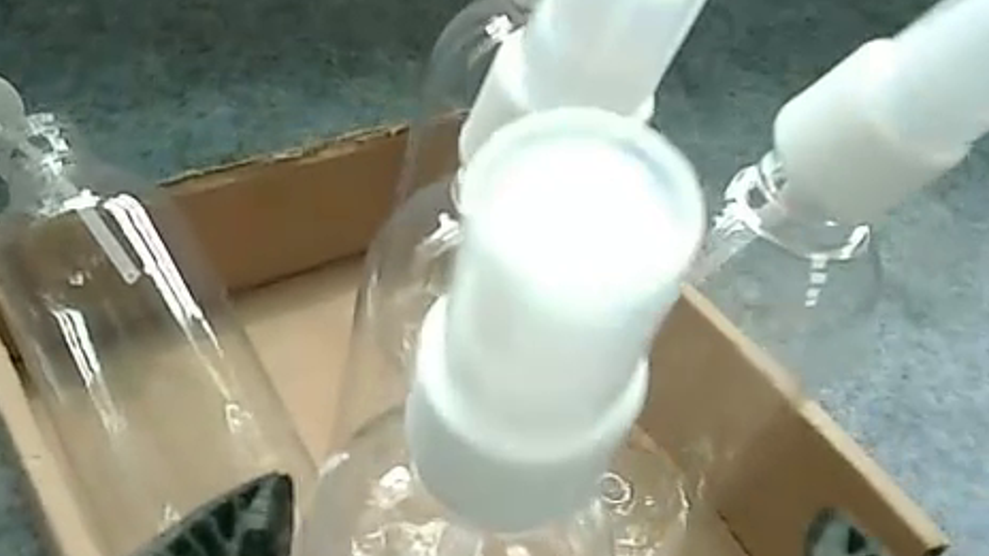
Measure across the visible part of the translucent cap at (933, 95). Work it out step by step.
Physical size ~ 1.9 cm
Edge pixels: (894, 37), (970, 148)
Apparent size = sqrt((970 - 894)**2 + (148 - 37)**2) = 135 px
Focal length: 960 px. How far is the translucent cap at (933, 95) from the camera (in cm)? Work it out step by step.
Distance from the camera = focal length * physical size / apparent size = 960 * 1.9 / 135 = 13.5 cm
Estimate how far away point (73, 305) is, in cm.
19.2
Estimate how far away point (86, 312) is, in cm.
19.1
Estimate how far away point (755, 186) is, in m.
0.161
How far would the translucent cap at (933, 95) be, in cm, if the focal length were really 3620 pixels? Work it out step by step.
Distance from the camera = focal length * physical size / apparent size = 3620 * 1.9 / 135 = 50.9 cm
